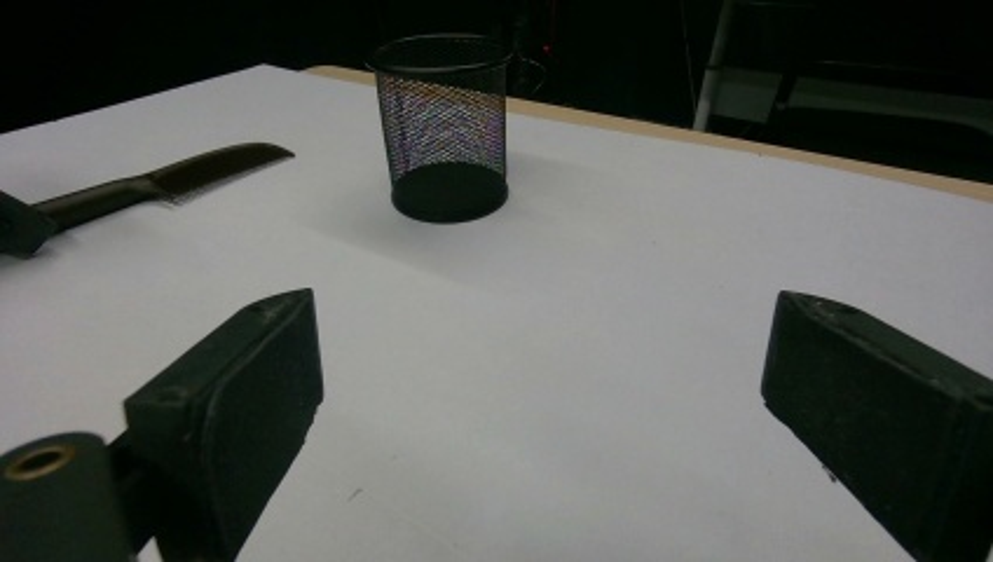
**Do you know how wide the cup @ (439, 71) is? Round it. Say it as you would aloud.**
eight centimetres

